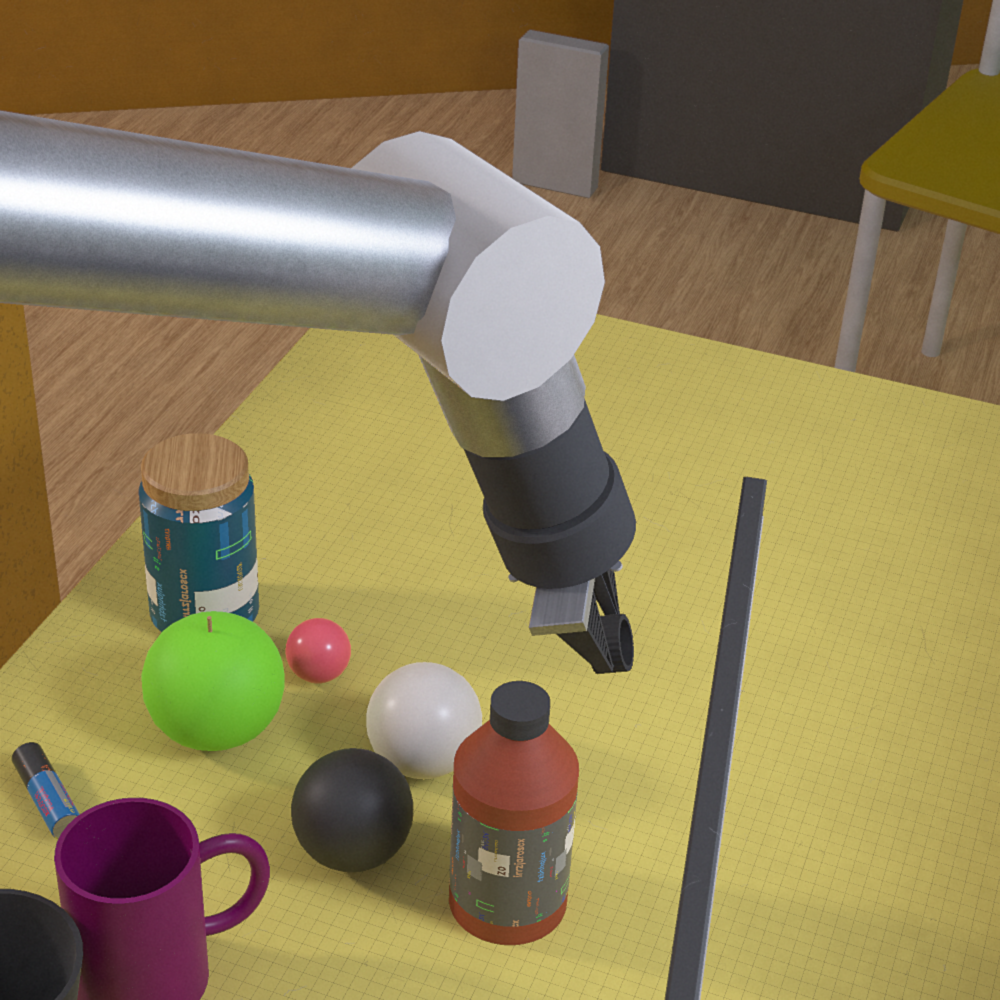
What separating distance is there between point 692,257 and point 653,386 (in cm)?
170.5

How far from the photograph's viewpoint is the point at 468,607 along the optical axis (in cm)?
122.0

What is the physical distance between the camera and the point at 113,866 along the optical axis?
96.1 centimetres

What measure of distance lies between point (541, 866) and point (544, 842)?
1.7 centimetres

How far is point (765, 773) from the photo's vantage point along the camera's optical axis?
3.638ft

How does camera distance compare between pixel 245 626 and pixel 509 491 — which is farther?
pixel 245 626

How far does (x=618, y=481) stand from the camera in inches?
29.10

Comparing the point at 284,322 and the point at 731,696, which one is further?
the point at 284,322

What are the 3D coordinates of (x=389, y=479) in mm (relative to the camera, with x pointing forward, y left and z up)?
(1330, 78, 14)

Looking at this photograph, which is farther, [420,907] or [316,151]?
[316,151]

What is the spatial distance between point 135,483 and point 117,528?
101 millimetres

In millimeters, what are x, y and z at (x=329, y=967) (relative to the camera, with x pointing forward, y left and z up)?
(980, 89, -243)

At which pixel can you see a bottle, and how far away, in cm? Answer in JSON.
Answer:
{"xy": [512, 821], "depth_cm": 94.2}

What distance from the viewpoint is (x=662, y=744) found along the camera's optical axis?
3.691 feet

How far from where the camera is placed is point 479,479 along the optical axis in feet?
2.377

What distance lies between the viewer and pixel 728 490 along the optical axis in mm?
1336

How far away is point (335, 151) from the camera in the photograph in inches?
132.49

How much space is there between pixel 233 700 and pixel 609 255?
2129 millimetres

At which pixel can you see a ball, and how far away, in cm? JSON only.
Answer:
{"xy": [352, 810], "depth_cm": 99.2}
